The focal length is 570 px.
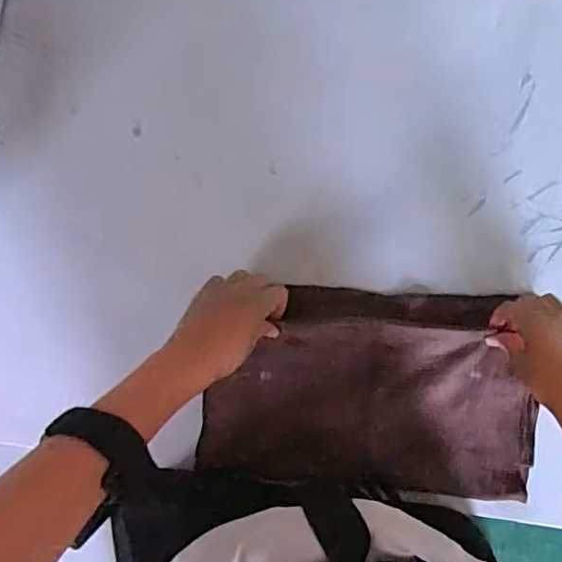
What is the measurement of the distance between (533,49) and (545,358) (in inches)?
13.84

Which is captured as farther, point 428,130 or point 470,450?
point 428,130

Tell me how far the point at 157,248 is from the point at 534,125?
0.397 metres

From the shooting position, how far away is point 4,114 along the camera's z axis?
24.17 inches

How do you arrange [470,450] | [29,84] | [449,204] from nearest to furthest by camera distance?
[470,450]
[449,204]
[29,84]

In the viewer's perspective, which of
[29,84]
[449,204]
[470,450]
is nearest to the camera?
[470,450]

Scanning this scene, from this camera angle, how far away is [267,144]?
0.592 meters

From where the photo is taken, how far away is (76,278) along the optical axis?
1.907 ft

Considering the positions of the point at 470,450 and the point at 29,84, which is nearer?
the point at 470,450

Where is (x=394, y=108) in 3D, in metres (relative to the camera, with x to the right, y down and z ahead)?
(0.120, -0.174, 0.589)

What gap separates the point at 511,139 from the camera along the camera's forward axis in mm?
568

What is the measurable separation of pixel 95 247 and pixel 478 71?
0.419 m

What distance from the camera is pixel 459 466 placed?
0.500 m

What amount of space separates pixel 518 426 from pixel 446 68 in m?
0.373

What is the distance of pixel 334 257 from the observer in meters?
0.558

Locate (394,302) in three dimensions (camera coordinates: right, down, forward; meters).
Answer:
(0.113, 0.022, 0.545)

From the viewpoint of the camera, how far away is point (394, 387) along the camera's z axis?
530mm

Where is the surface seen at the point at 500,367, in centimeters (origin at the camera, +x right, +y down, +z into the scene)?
(20.9, 8.2, 50.9)

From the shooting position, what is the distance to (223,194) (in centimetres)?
58.6

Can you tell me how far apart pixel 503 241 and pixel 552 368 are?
0.170 metres

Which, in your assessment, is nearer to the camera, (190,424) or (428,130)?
(190,424)

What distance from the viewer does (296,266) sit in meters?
0.556

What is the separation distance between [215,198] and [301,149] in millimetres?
98
